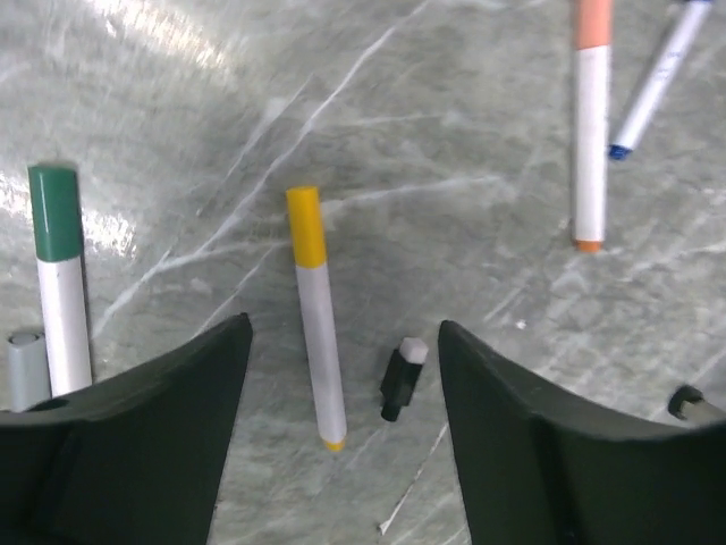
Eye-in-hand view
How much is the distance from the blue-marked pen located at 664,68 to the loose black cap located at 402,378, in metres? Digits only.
0.184

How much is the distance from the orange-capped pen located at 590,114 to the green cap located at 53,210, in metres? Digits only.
0.214

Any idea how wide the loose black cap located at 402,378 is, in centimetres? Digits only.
1.5

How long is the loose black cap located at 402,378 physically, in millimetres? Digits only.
42

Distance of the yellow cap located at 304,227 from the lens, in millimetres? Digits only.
171

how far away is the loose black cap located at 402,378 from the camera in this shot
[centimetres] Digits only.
20.5

